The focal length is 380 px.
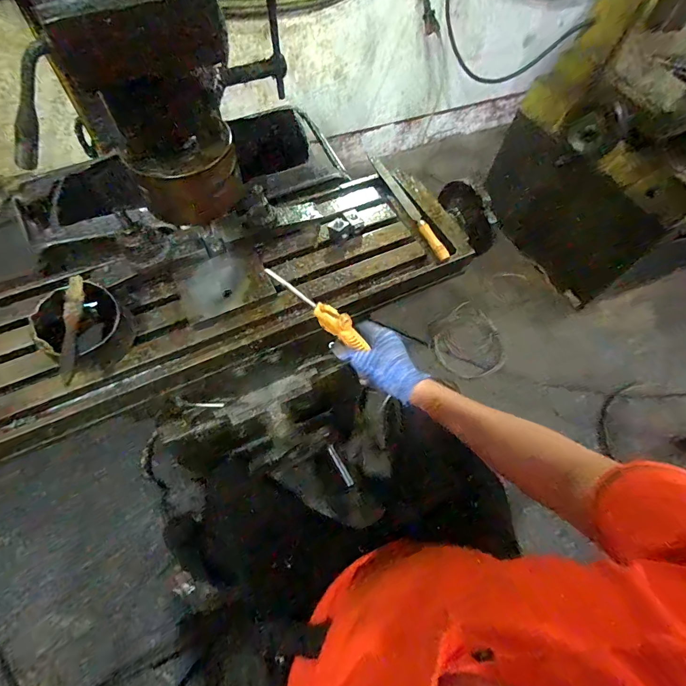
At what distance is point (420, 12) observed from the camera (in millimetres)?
1456

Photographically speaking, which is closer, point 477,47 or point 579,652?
point 579,652

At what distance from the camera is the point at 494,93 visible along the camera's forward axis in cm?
184.0

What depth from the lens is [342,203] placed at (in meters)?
0.672

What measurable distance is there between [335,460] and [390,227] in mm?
420

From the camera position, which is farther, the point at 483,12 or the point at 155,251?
the point at 483,12

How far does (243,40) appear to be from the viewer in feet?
4.331

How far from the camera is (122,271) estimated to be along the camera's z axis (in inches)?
21.21

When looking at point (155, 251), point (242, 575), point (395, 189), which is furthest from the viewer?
point (242, 575)

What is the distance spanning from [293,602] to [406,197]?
813mm

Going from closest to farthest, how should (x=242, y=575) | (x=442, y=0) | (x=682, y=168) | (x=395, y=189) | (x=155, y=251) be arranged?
(x=155, y=251)
(x=395, y=189)
(x=242, y=575)
(x=682, y=168)
(x=442, y=0)

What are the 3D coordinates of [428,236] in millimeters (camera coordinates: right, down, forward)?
(139, -178, 619)

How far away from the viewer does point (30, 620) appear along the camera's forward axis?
1.804 ft

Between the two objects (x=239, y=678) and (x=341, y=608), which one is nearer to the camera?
(x=341, y=608)

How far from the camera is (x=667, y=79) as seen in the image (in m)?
0.888

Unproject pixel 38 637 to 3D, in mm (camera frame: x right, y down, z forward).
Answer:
(-432, 413, 547)

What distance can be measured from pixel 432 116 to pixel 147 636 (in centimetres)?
228.1

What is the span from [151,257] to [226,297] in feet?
0.387

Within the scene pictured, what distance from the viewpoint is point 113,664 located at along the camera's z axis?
0.608 m

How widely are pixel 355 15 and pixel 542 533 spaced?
5.916 ft

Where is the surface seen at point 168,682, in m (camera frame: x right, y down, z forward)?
(-0.290, 0.555, 0.653)

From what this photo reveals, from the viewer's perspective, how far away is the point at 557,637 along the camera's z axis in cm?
21.6

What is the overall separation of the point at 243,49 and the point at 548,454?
5.414ft
